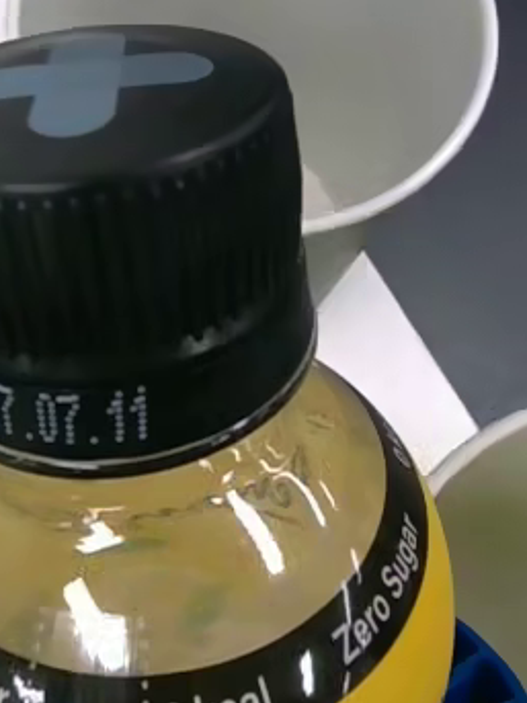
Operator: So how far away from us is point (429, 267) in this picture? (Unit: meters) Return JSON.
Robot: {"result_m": 1.36}
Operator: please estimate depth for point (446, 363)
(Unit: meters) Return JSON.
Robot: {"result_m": 1.31}
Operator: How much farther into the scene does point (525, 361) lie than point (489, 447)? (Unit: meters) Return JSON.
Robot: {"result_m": 1.03}
